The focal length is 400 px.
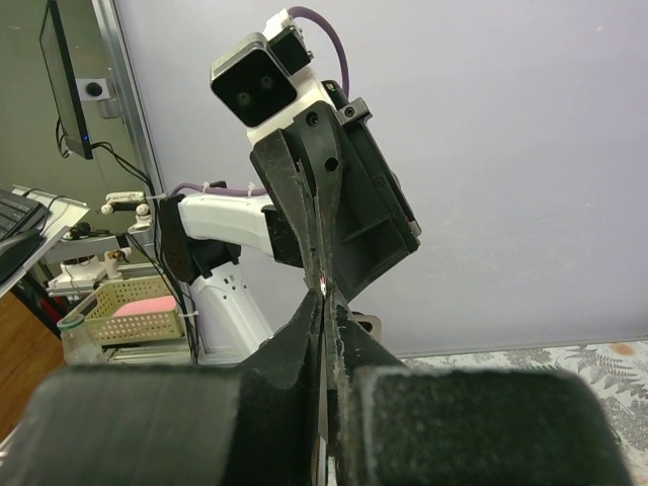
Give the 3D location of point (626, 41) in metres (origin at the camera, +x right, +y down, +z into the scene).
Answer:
(0.498, -0.345, 0.655)

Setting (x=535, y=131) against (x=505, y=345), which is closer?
(x=535, y=131)

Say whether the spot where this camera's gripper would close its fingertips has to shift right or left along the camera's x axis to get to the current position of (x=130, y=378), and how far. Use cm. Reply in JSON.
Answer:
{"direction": "left", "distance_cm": 1.6}

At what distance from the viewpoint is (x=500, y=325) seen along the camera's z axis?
2.822 ft

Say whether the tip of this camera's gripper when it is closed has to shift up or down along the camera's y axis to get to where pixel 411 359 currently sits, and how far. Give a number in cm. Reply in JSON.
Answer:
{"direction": "down", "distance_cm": 21.6}

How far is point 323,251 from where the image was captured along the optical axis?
6.88 inches

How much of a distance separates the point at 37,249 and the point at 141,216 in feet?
4.404

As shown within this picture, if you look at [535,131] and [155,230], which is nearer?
[535,131]

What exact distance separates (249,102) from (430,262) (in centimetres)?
63.8

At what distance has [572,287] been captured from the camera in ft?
2.696

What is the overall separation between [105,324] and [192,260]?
59.4 cm

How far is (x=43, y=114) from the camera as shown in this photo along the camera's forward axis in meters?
2.493

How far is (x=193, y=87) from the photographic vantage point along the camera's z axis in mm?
699

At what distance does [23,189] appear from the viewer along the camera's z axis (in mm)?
780

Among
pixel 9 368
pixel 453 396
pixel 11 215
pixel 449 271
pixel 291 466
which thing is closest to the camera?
pixel 453 396

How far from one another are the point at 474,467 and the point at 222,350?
3.038ft

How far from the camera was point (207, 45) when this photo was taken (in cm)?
67.4

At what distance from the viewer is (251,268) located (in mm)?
828

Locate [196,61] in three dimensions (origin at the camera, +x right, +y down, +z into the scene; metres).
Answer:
(-0.227, -0.324, 0.684)

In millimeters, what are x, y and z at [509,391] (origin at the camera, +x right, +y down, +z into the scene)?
(15, 12, 33)

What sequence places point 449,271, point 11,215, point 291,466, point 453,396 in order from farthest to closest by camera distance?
point 449,271, point 11,215, point 291,466, point 453,396

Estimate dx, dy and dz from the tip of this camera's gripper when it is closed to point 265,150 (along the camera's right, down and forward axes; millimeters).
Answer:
(-35, -75, 79)

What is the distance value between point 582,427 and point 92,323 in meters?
1.113

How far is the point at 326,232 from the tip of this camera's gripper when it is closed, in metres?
0.042

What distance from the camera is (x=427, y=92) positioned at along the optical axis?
695 mm

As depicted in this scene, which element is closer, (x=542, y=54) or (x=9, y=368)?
(x=542, y=54)

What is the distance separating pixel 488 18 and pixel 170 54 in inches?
21.31
